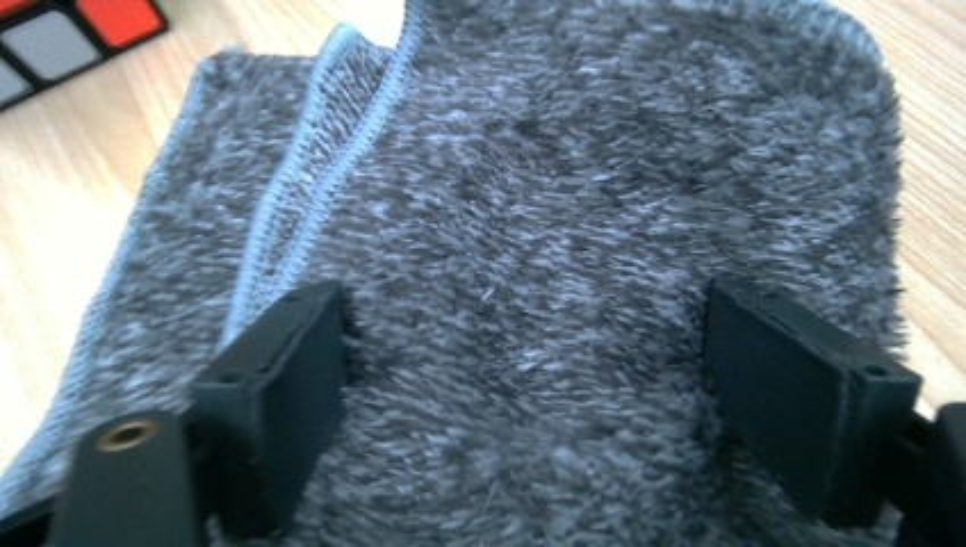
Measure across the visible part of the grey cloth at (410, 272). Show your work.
Physical span ≈ 15.8 cm
Opposite edges: (112, 272), (894, 272)
Apparent span = 894 - 112 = 782 px
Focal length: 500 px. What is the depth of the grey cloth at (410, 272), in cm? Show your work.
Depth = focal length * physical span / apparent span = 500 * 15.8 / 782 = 10.1 cm
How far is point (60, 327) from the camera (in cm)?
10.7
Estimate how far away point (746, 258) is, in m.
0.100
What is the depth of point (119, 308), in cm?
9.3
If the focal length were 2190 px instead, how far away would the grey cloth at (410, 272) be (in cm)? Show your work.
Depth = focal length * physical span / apparent span = 2190 * 15.8 / 782 = 44.2 cm
